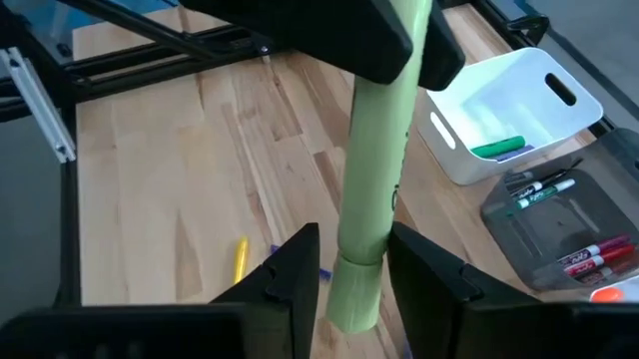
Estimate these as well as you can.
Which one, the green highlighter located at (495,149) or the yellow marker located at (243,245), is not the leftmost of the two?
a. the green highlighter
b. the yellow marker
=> a
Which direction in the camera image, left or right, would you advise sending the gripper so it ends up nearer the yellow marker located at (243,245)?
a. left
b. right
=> a
